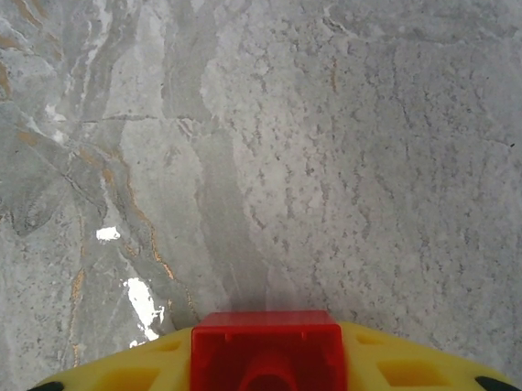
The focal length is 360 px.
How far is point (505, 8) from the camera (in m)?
0.107
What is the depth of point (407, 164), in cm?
10.2
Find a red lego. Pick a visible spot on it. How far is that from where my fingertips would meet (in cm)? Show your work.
Where the fingertips would meet: at (268, 341), depth ≈ 9.3 cm
Red lego: at (269, 368), depth ≈ 6.9 cm
Forward = object depth - fingertip depth = 6.9 - 9.3 = -2.4 cm
Right of the fingertips ≈ 0.0 cm
Down from the fingertips ≈ -0.4 cm
Straight-line distance = √(forward² + right² + down²) = √((-2.4)² + 0.0² + (-0.4)²) = 2.4 cm
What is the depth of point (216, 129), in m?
0.106
